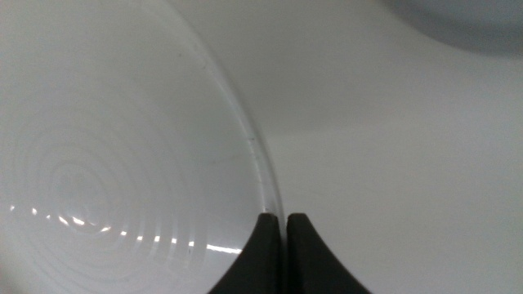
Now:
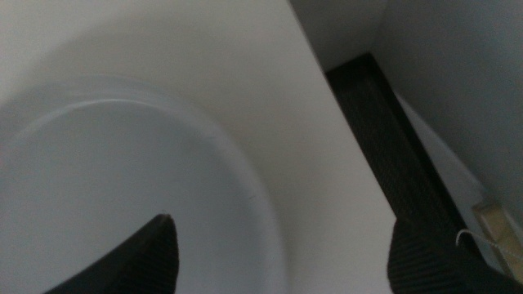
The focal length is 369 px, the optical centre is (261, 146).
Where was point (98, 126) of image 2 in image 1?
out of view
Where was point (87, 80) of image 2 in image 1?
out of view
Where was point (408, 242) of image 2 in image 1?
on the gripper
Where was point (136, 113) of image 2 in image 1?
out of view
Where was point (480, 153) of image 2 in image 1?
out of view
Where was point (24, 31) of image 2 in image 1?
out of view
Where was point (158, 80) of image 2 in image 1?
out of view
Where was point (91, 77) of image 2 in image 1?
out of view
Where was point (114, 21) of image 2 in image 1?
out of view
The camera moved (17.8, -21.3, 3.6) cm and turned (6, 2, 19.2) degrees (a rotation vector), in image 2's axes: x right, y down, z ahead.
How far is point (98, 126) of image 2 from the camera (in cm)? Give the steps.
Match in image 1: out of view, so can't triangulate
Depth ≈ 18.9 cm
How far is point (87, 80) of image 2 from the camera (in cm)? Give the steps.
Match in image 1: out of view, so can't triangulate
Depth ≈ 19.0 cm
